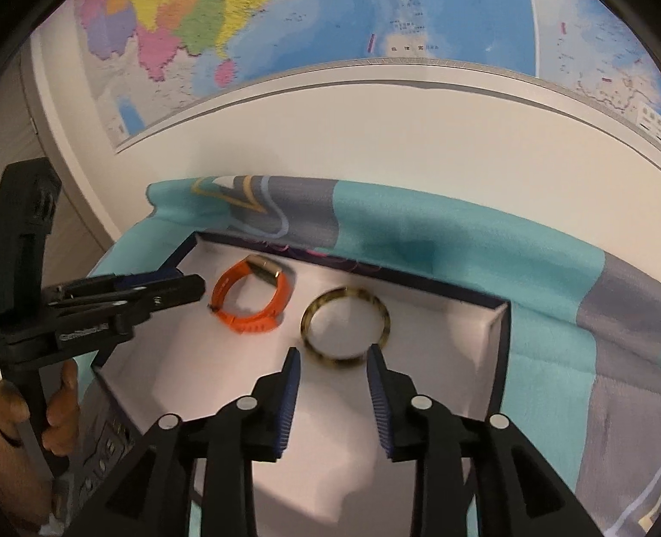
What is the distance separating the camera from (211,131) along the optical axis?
0.28 meters

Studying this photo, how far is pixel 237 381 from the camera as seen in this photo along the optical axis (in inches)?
6.48

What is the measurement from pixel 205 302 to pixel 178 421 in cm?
17.4

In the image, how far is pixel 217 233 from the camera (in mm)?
244

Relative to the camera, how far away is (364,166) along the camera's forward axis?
0.22 meters

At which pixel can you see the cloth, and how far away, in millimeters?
(480, 259), 193 millimeters

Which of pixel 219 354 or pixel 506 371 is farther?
pixel 219 354

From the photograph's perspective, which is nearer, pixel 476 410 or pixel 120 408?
pixel 476 410

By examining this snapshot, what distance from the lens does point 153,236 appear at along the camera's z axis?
1.139 feet

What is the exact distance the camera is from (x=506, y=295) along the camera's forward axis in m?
0.17

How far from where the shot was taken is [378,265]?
17.5cm

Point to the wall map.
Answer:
(287,31)

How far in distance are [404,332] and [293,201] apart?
17.2cm

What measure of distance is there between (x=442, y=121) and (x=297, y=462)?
24.7cm

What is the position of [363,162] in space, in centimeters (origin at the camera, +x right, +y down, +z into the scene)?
(2.9, -9.5, 22.0)

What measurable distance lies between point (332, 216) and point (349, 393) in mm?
165

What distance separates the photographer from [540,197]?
150 mm

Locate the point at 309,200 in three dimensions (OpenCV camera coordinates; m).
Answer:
(-0.021, -0.067, 0.254)

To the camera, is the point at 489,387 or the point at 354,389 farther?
the point at 354,389
